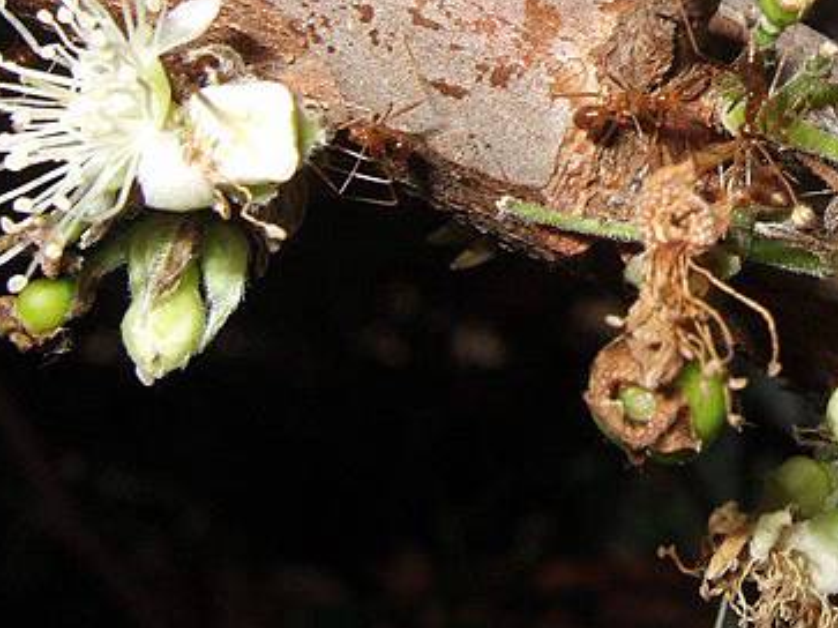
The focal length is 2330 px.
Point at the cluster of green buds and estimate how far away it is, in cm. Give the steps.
Pixel: (158, 289)
Endpoints: (19, 322), (250, 264)
Size in pixels = sqrt((250 - 19)**2 + (322 - 264)**2) = 238 px
Actual size ~ 1.4 cm
Distance = focal length * actual size / size in pixels = 2330 * 1.4 / 238 = 13.7 cm
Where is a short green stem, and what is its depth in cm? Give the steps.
Pixel: (633, 234)
Endpoints: (499, 208), (836, 268)
Size in pixels = sqrt((836 - 499)**2 + (268 - 208)**2) = 342 px
Actual size ~ 1.9 cm
Distance = focal length * actual size / size in pixels = 2330 * 1.9 / 342 = 12.9 cm
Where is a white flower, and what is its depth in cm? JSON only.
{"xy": [84, 114], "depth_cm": 13.6}
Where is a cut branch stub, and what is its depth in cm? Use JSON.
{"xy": [663, 15], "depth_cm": 12.4}
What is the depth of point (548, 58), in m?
0.130
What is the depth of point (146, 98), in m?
0.132
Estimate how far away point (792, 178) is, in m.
0.133
